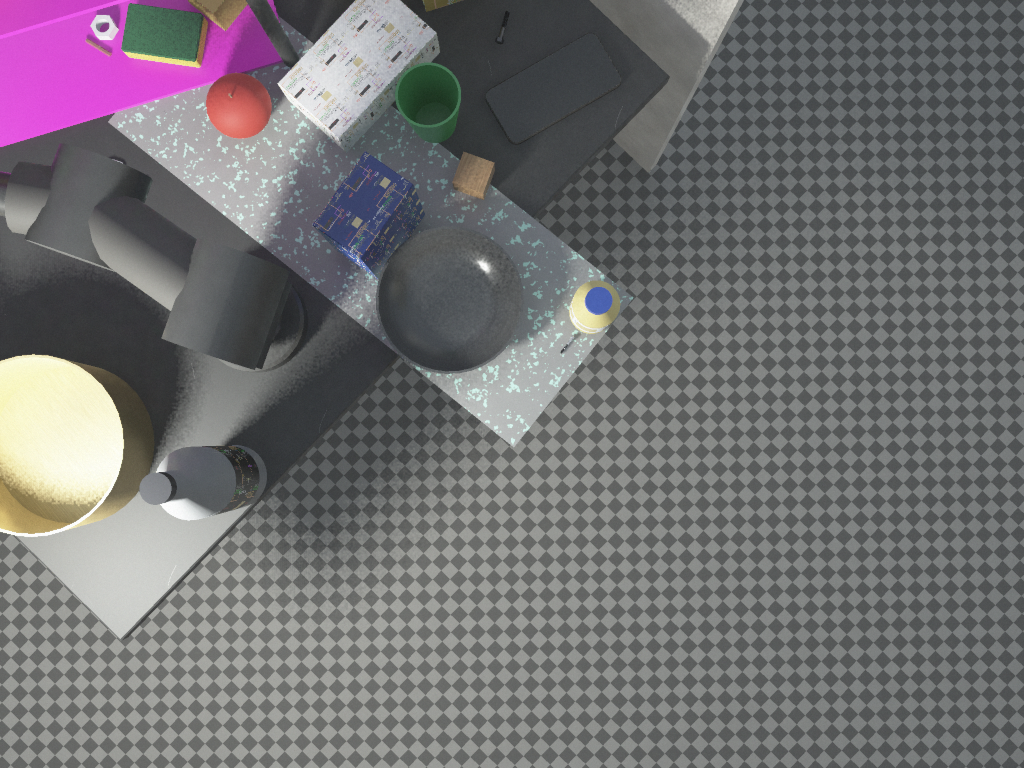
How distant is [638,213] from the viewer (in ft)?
6.77

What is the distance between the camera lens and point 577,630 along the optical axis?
2.03 metres

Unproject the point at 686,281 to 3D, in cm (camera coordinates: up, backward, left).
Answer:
(18.9, -205.7, -32.2)

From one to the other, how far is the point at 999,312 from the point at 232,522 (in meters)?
1.46

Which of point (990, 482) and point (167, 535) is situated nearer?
point (167, 535)

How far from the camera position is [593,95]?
4.437 ft

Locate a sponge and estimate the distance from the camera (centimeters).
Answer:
[164,35], 132.8 centimeters

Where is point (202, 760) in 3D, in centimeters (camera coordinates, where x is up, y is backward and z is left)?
(-68.1, -201.7, 56.0)

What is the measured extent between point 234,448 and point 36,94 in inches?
19.87

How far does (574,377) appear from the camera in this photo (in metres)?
2.05

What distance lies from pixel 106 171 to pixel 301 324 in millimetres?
305

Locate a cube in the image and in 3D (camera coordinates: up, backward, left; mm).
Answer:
(473, 175), at (246, -1316, 45)

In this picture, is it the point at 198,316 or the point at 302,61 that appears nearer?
the point at 198,316

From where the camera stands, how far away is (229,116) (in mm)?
1293

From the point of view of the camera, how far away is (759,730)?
6.626ft

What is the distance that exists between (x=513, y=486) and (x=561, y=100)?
0.87 m

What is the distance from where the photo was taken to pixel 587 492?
2.04 meters

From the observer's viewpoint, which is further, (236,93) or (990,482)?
(990,482)

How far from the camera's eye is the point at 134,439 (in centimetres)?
126.6
